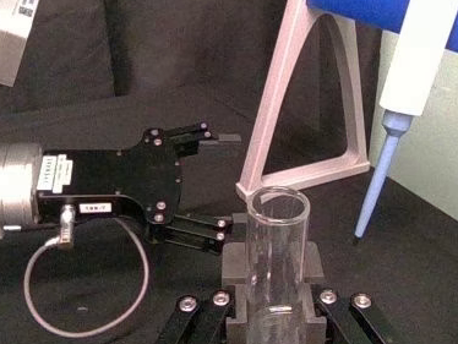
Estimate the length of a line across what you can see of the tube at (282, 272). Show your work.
Actual size ≈ 1.6 cm
Edges: (247, 271), (302, 273)
Size in pixels = √((302 − 247)² + (273 − 271)²) = 55 px
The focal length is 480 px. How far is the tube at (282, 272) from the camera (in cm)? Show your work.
Depth = focal length × actual size ÷ size in pixels = 480 × 1.6 ÷ 55 = 14.0 cm
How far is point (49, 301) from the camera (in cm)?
38.2
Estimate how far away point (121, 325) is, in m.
0.36
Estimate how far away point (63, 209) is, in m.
0.32
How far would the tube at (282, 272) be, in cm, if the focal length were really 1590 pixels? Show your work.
Depth = focal length × actual size ÷ size in pixels = 1590 × 1.6 ÷ 55 = 46.3 cm
